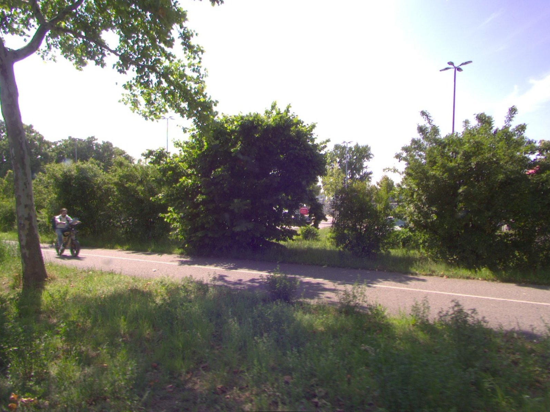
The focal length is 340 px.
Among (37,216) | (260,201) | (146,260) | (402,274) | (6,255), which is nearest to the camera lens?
(37,216)

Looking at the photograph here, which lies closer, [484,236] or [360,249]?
[484,236]

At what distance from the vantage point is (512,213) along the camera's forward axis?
8.45 metres

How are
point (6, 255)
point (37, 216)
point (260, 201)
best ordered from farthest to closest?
point (260, 201), point (6, 255), point (37, 216)

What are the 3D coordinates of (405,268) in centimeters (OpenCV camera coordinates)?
(334, 154, 861)

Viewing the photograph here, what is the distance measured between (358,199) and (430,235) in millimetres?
2245

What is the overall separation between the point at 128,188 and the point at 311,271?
10.4 m

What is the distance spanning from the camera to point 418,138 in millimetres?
9504

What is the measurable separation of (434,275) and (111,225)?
14927 mm

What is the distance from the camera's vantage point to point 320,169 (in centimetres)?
1168

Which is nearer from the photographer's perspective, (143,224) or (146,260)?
(146,260)

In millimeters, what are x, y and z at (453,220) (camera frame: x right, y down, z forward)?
(4524, 365, 8519)

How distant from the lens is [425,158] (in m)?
9.24

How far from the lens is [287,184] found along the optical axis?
41.1 ft

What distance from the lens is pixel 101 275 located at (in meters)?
7.44

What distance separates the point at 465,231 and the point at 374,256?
8.33 ft

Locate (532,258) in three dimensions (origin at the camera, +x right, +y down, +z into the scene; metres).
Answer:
(6.32, 1.24, 8.25)

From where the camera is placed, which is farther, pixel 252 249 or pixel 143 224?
pixel 143 224

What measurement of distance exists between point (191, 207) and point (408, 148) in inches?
310

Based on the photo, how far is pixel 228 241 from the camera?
1166 centimetres

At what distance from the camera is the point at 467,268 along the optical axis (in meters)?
8.43

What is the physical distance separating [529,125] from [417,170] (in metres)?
3.21

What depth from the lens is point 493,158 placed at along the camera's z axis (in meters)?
8.39
